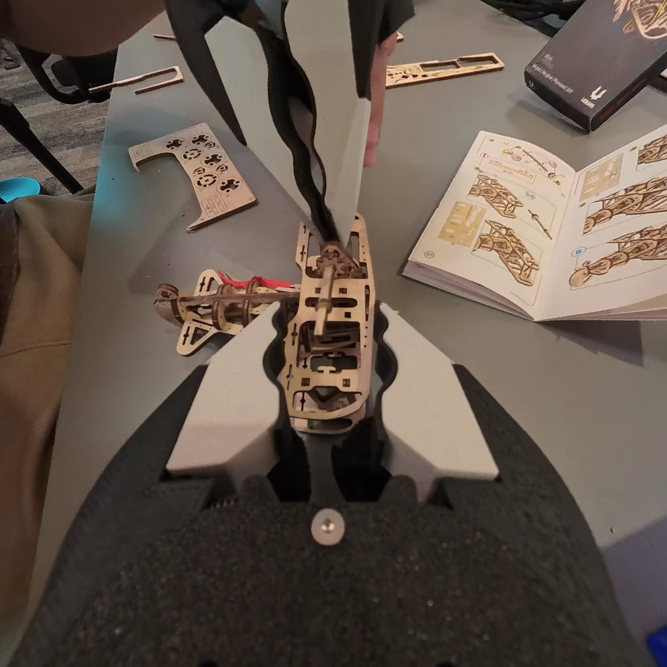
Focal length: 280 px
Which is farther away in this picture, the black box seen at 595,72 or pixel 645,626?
black box seen at 595,72

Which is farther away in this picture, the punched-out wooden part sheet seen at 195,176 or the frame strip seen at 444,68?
frame strip

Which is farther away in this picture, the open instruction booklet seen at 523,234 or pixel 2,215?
pixel 2,215

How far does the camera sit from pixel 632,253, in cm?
15.6

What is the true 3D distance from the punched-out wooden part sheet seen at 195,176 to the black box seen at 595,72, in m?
0.376

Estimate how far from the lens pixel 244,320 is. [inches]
6.0

